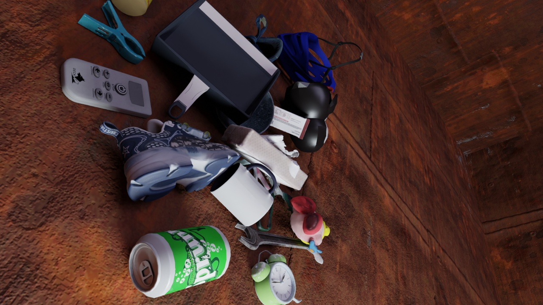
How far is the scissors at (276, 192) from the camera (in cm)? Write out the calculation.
Edge pixels: (261, 171), (263, 231)
Real span across the view ≈ 13.6 cm
Apparent span = √((263 - 261)² + (231 - 171)²) = 60 px
Focal length ≈ 390 px
Distance = focal length · real span / apparent span = 390 · 13.6 / 60 = 88.4 cm
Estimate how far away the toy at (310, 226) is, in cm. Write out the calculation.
Edge pixels: (294, 197), (321, 264)
Real span across the view ≈ 16.1 cm
Apparent span = √((321 - 294)² + (264 - 197)²) = 72 px
Distance = focal length · real span / apparent span = 390 · 16.1 / 72 = 87.2 cm
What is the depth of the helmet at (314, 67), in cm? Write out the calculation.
Edge pixels: (277, 36), (363, 56)
Real span across the view ≈ 26.1 cm
Apparent span = √((363 - 277)² + (56 - 36)²) = 88 px
Distance = focal length · real span / apparent span = 390 · 26.1 / 88 = 115.7 cm
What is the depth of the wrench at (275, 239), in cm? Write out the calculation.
Edge pixels: (235, 227), (309, 248)
Real span across the view ≈ 16.4 cm
Apparent span = √((309 - 235)² + (248 - 227)²) = 77 px
Distance = focal length · real span / apparent span = 390 · 16.4 / 77 = 83.1 cm
